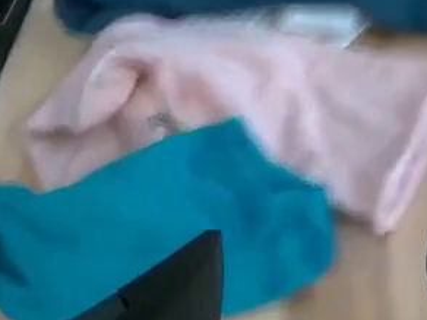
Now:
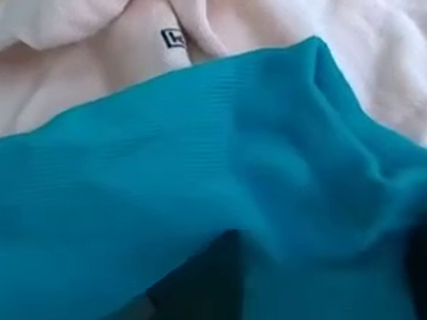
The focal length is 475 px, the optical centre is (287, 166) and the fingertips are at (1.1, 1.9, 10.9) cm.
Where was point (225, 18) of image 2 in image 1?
[190, 103]
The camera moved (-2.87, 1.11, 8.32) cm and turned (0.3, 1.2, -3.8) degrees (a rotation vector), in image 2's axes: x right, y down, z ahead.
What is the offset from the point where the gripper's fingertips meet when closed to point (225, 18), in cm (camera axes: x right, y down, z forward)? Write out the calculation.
Same point in image 1: (190, 103)
Lens distortion: small
Corrected for the turn = (190, 103) rotated by (-0.3, -1.2, 3.8) degrees = (184, 99)
Disparity in y = 99 - 18 = 81 px
Pixels from centre = 99 - 166 = -67 px
Depth = (focal length * move down - pixels from centre * move ahead) / disparity = (475 * 1.11 - (-67) * 8.32) / 81 = (527.25 - (-557.44)) / 81 = 1084.69 / 81 = 13.4 cm
Right of the camera = (x - centre x) * depth / focal length = (225 - 287) * 13.4 / 475 = -1.7 cm
Down from the camera = (y - centre y) * depth / focal length = (18 - 166) * 13.4 / 475 = -4.2 cm
From the fingertips = (right, down, depth) - fingertips = (-1.7, -4.2, 13.4) - (1.1, 1.9, 10.9) = (-2.8, -6.1, 2.5) cm
Would the fingertips close on that exact spot? no
